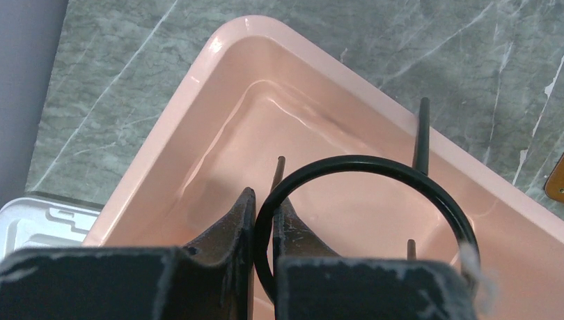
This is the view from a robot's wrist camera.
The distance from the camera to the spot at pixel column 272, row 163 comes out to 12.4 in.
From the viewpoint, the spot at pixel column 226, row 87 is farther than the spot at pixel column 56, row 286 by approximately 7.2 in.
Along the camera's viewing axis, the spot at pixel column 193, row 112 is 7.3 in out.
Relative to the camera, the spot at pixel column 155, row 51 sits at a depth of 12.0 in.
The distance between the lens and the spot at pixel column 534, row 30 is 12.1 in.
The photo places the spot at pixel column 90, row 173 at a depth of 12.4 in.
